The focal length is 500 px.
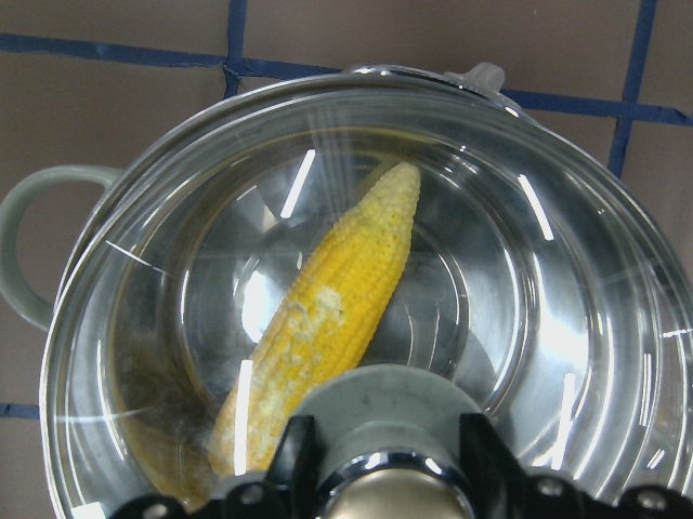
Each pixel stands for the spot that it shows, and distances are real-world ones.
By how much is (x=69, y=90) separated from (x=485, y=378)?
29.7 cm

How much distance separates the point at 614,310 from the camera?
0.695 ft

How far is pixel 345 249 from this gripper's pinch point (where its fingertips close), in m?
0.098

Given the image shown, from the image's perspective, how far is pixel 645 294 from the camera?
0.198 metres

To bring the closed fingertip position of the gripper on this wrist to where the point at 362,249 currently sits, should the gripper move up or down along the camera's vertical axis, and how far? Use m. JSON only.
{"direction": "up", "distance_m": 0.062}

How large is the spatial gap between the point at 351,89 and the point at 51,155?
22.0 cm

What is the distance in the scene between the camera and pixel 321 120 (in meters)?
0.194

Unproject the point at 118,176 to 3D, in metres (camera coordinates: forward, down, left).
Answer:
(0.185, -0.030, 0.085)

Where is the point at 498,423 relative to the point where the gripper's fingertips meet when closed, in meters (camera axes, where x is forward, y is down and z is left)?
(0.109, 0.030, -0.068)

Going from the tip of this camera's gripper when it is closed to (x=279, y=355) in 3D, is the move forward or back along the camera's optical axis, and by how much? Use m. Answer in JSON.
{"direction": "forward", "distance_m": 0.078}

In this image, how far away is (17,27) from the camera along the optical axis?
0.292 meters

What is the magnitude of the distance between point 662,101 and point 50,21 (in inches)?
14.49

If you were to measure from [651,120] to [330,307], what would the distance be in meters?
0.234

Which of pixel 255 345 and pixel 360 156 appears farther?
pixel 255 345

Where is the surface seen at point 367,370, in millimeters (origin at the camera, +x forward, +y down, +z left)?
(157, 35, -6)

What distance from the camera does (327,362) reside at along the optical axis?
0.236 meters

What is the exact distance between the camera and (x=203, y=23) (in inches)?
11.56

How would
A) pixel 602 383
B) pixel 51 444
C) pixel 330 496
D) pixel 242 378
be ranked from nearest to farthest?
1. pixel 330 496
2. pixel 51 444
3. pixel 602 383
4. pixel 242 378

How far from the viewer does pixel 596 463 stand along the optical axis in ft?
0.692

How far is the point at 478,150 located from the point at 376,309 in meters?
0.086

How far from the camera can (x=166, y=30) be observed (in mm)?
294

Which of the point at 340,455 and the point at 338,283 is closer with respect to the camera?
the point at 340,455

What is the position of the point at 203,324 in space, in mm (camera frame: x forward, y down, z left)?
(273, 36, 79)

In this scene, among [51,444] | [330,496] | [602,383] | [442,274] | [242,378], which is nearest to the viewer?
[330,496]

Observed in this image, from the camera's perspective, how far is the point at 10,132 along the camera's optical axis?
0.304 metres

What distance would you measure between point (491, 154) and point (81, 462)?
19.9 cm

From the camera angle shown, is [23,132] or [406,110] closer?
[406,110]
